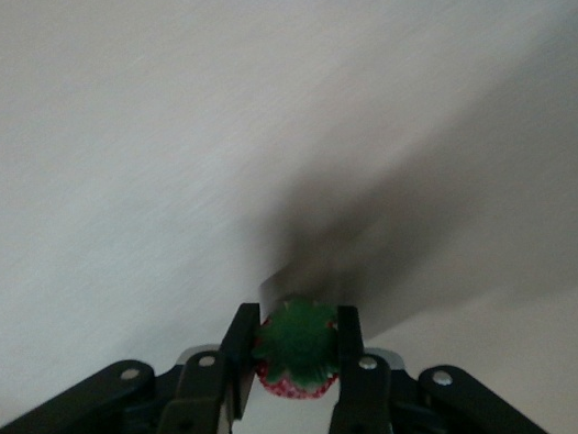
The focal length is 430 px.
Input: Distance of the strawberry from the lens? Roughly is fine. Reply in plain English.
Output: Depth: 0.13m.
